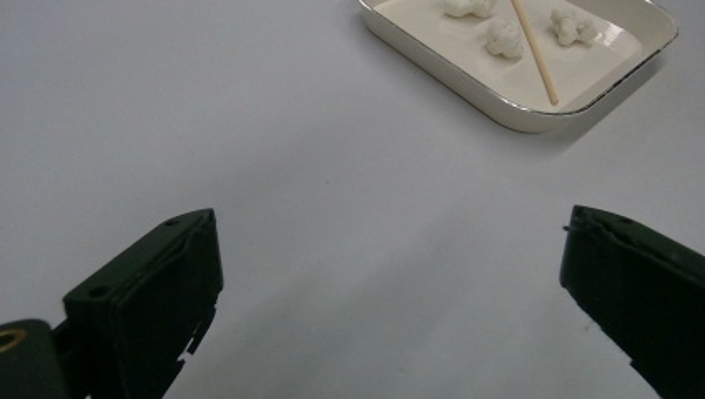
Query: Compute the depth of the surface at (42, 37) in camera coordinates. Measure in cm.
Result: 20.3 cm.
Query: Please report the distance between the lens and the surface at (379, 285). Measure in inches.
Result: 5.2 in.
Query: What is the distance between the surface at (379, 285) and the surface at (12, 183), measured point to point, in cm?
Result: 15.6 cm.
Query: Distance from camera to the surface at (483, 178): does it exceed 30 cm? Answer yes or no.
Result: No.
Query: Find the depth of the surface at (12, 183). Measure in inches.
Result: 5.8 in.
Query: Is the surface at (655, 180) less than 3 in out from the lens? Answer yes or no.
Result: No.
